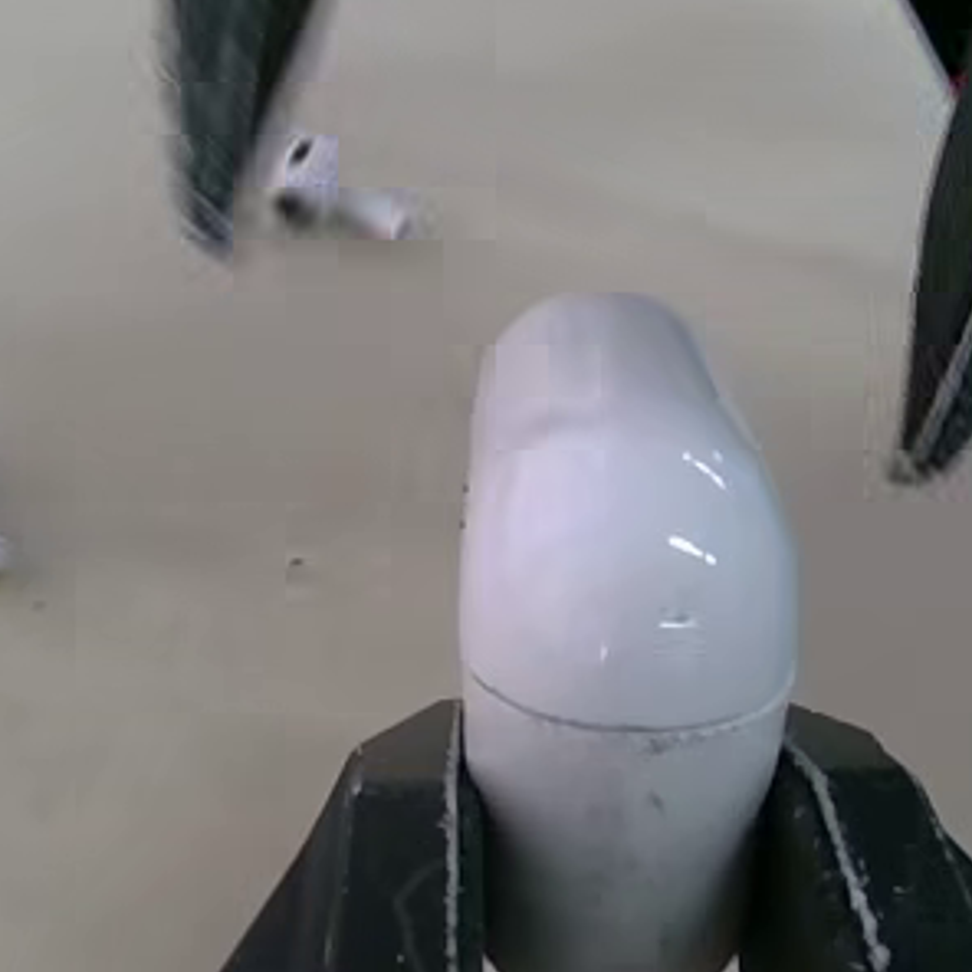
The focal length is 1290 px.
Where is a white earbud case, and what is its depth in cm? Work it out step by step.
Location: (625, 664)
Opposite edges: (461, 658), (796, 658)
Size in the image = 796 - 461 = 335 px
Actual size ≈ 2.0 cm
Distance = focal length * actual size / size in the image = 1290 * 2.0 / 335 = 7.7 cm
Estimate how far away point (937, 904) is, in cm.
6.8
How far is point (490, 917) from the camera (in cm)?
8.4
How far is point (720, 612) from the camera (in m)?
0.072
